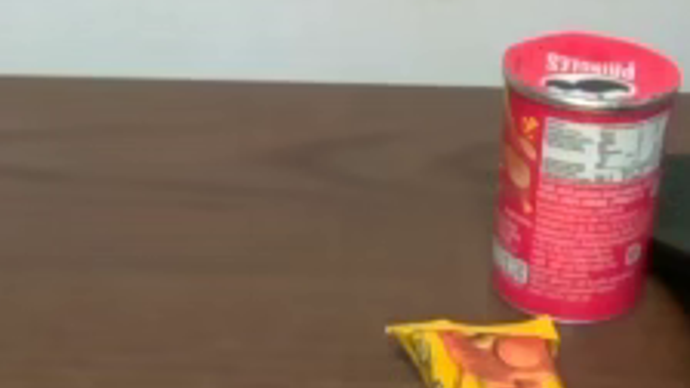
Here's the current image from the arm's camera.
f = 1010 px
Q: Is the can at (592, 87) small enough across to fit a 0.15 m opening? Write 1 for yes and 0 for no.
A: 1
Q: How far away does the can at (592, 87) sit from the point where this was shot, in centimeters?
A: 38.4 cm.
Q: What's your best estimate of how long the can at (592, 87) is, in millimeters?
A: 118 mm.
